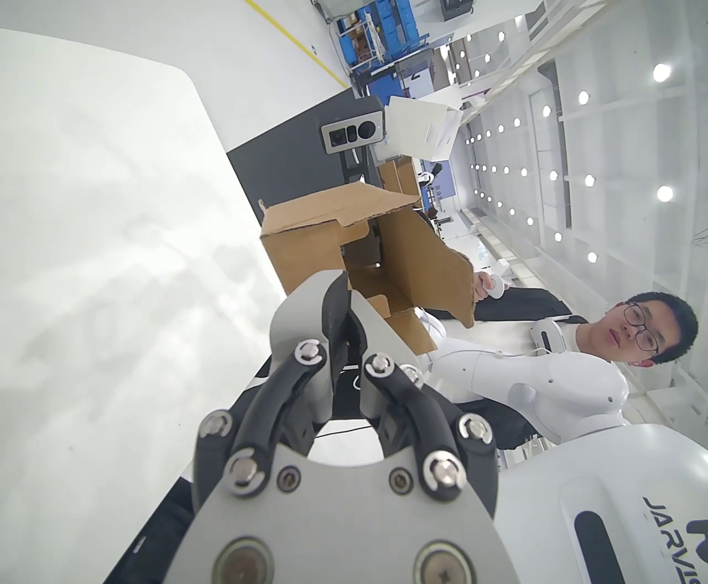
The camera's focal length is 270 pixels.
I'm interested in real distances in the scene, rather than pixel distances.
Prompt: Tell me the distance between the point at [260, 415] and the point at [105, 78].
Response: I get 56.9 cm.

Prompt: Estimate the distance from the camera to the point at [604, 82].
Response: About 347.5 cm.

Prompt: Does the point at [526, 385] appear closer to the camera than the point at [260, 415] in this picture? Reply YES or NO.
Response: NO

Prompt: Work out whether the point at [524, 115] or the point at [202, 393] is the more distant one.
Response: The point at [524, 115], I'd say.

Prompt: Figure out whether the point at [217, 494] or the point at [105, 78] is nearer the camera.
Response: The point at [217, 494] sits closer.

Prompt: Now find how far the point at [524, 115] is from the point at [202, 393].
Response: About 762.7 cm, straight-line.

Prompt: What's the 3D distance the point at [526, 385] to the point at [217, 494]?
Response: Estimated: 48.2 cm.

